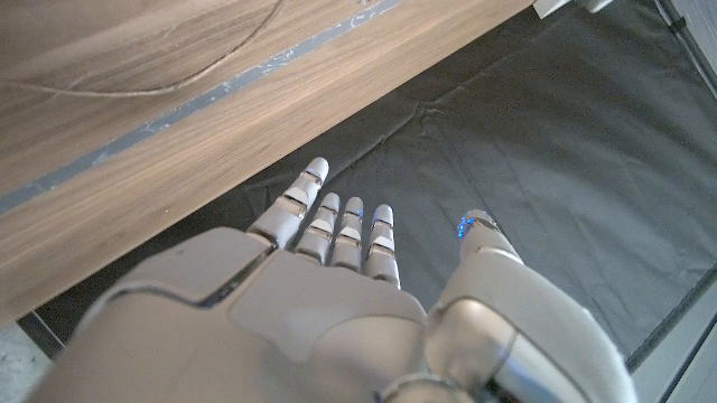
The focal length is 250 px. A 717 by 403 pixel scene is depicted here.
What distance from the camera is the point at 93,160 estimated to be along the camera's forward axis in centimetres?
20.9

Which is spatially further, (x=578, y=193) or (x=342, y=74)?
(x=578, y=193)

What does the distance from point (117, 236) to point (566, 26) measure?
41.01 inches

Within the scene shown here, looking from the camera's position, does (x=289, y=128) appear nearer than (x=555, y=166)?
Yes

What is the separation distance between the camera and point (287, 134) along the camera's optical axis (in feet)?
1.36

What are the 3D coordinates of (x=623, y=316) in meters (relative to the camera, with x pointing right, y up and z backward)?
(0.645, -0.243, -0.616)

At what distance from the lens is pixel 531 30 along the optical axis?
63.1cm

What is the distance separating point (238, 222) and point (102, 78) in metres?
0.34

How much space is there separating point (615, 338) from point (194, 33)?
3.102ft

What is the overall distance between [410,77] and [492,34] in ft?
0.81

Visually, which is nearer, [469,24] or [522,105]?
[469,24]

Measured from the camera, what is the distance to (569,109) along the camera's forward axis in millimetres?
626

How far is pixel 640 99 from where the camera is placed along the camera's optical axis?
671 mm

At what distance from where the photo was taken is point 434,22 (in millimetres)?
398

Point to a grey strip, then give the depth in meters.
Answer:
(202,101), 0.228 meters

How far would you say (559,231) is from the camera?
594 millimetres

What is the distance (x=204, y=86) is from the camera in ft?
0.71

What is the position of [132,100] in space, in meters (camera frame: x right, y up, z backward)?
(-0.170, 0.075, -0.184)
